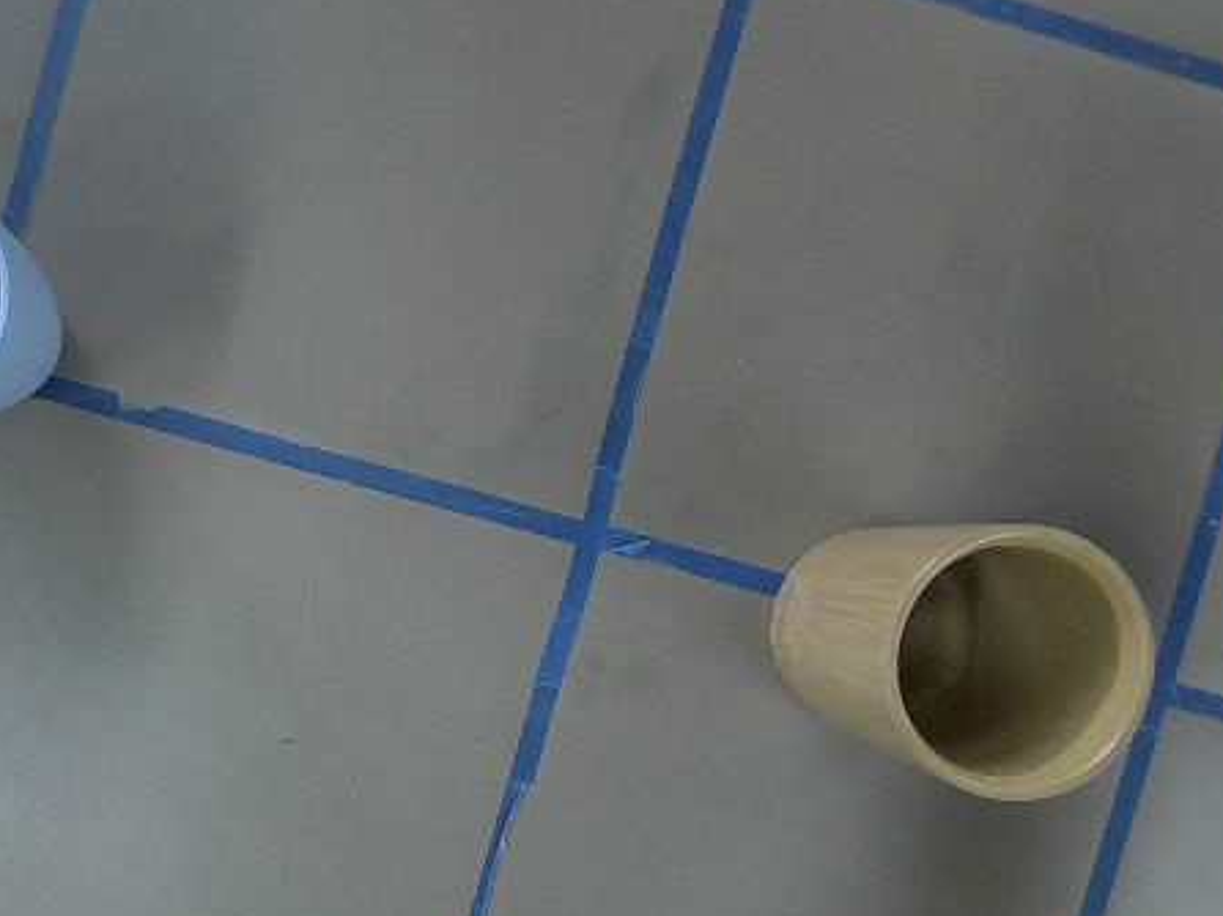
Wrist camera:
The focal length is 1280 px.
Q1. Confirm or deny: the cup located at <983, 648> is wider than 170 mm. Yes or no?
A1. No.

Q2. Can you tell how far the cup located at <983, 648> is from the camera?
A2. 48.3 cm.

